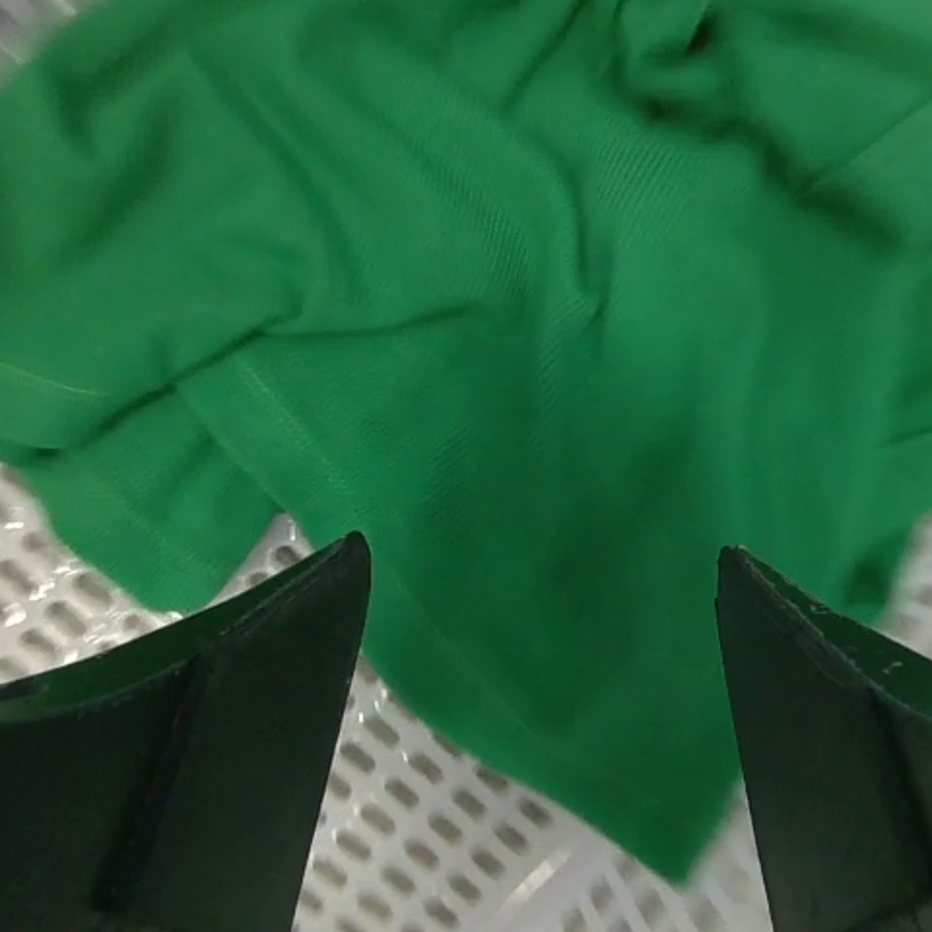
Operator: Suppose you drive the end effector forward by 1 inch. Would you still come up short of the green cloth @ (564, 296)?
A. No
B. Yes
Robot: B
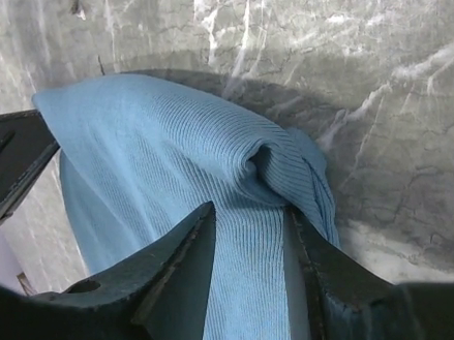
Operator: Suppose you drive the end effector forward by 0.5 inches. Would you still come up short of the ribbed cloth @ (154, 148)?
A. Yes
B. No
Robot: A
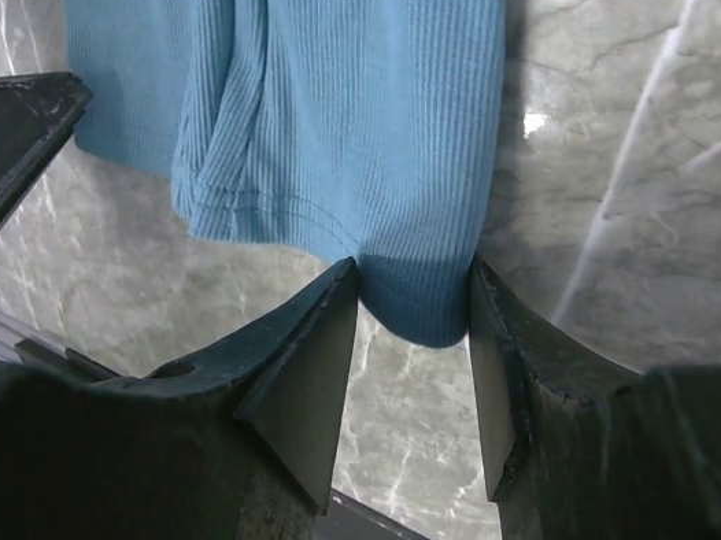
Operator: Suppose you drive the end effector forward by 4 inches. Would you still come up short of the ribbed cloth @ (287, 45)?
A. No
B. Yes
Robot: A
